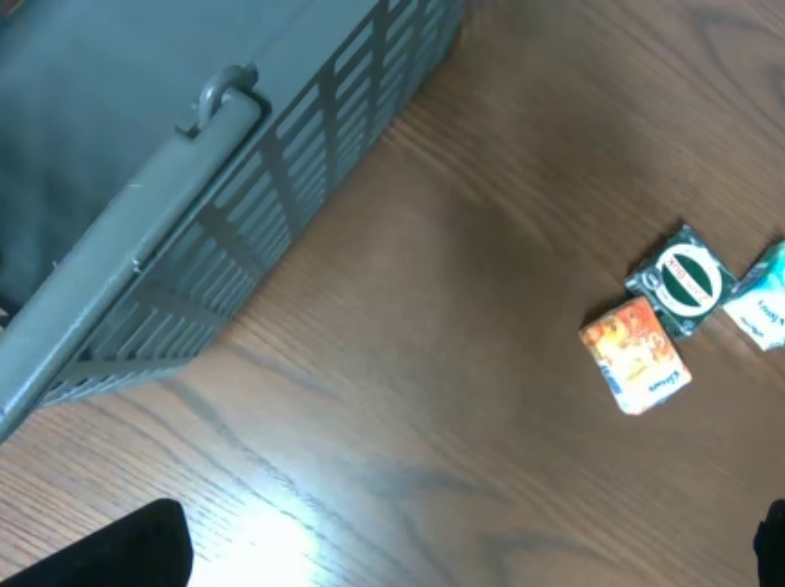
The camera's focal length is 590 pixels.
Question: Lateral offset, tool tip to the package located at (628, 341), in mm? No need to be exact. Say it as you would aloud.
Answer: One hundred sixteen millimetres to the right

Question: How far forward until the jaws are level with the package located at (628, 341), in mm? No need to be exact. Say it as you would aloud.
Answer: Three hundred ten millimetres

